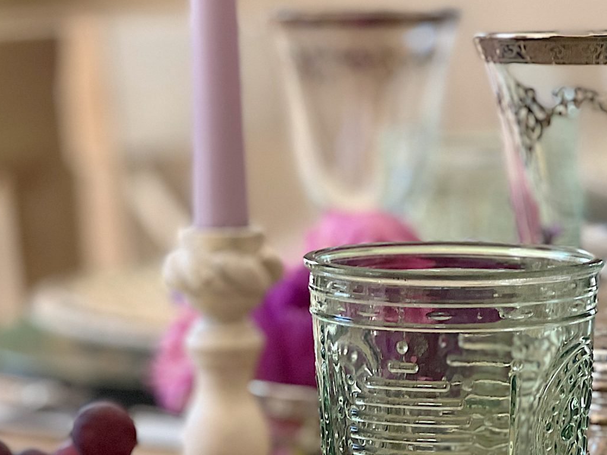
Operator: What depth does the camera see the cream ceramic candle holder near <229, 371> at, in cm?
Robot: Approx. 79.8 centimetres.
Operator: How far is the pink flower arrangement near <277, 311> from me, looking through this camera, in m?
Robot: Approx. 0.890 metres.
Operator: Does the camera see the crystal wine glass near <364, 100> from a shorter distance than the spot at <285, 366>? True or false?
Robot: False.
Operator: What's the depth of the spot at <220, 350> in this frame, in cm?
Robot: Approx. 79.2 centimetres.
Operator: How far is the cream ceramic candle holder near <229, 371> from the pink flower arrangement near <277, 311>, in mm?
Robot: Approx. 97 millimetres.
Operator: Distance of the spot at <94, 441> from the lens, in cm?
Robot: Approx. 71.5 centimetres.
